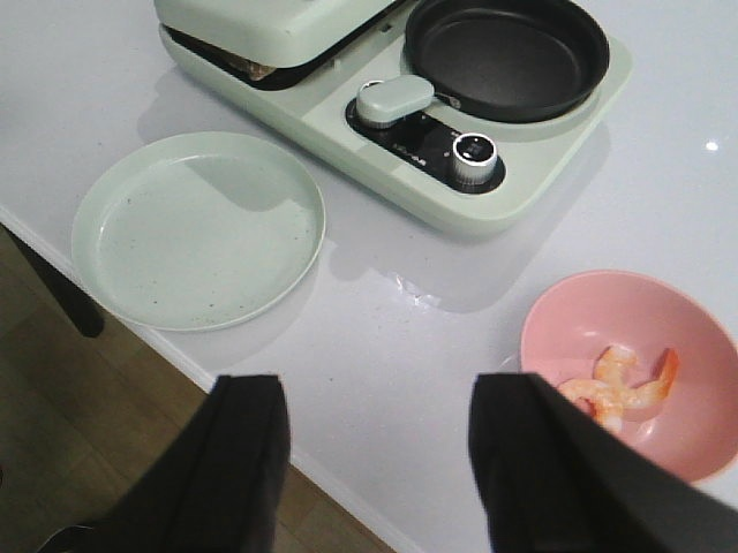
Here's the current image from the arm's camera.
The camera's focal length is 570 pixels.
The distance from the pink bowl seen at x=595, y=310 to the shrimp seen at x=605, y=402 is 60 millimetres.
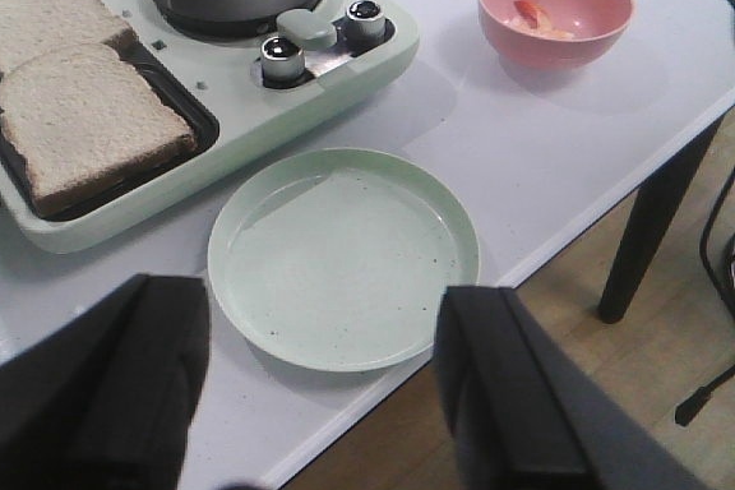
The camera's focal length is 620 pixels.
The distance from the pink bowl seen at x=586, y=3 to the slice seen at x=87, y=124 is 460 millimetres.
